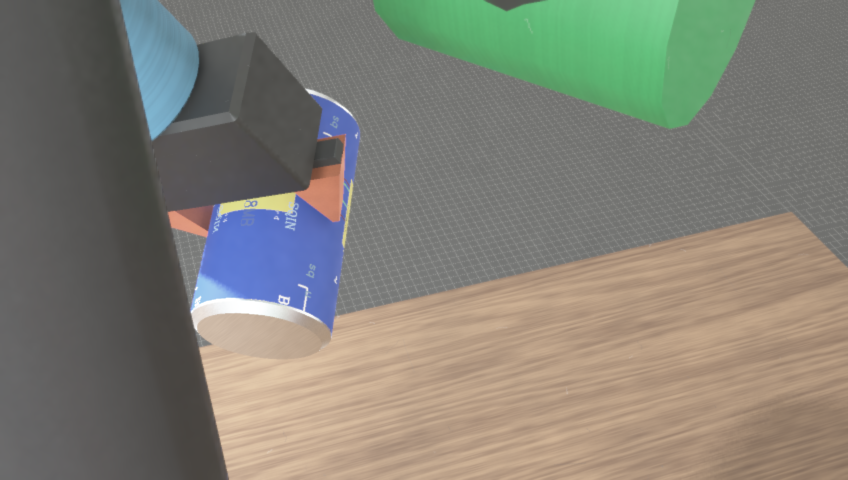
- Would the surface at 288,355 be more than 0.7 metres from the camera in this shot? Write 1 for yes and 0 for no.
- 0
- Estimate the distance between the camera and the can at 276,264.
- 0.43 metres
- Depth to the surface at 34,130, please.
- 0.13 metres
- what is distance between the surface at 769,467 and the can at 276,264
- 0.33 metres
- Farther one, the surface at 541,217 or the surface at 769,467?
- the surface at 541,217
